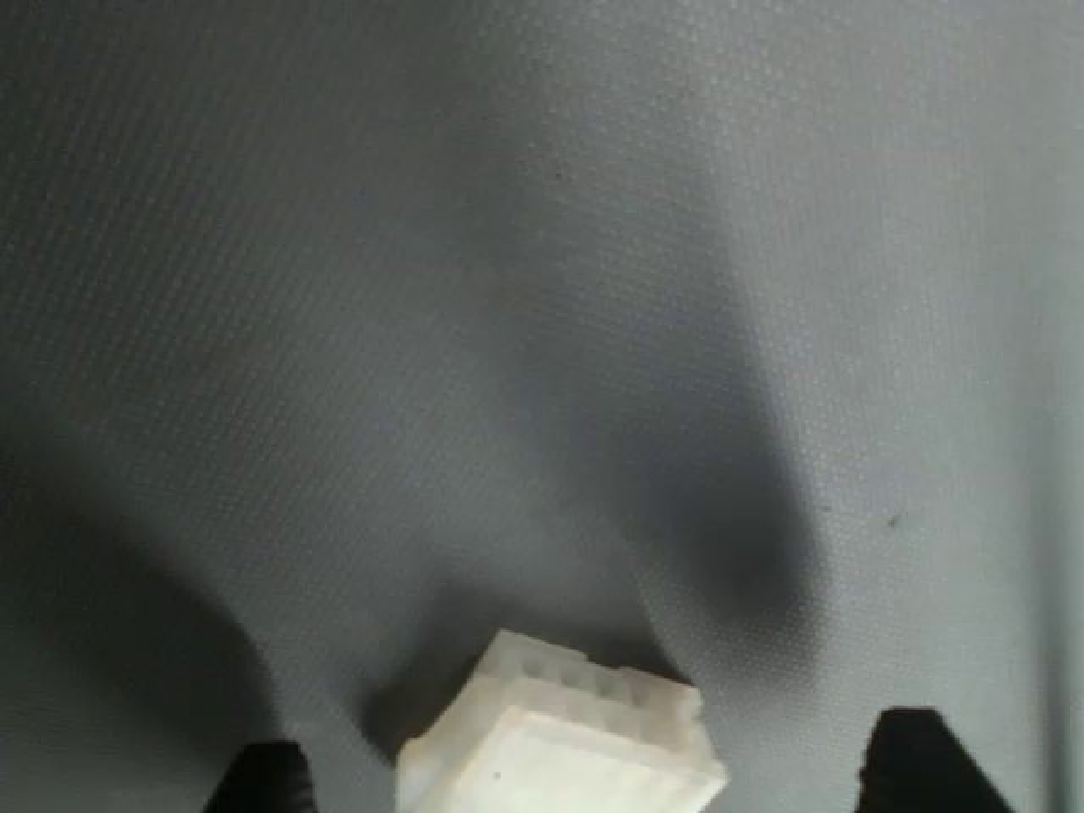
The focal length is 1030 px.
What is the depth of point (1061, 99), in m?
0.08
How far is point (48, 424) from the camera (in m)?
0.09
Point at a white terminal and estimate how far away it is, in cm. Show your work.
Pixel: (547, 729)
Endpoints: (436, 721), (700, 721)
Apparent size = 700 - 436 = 264 px
Real size ~ 2.7 cm
Distance = focal length * real size / apparent size = 1030 * 2.7 / 264 = 10.5 cm
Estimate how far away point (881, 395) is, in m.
0.10
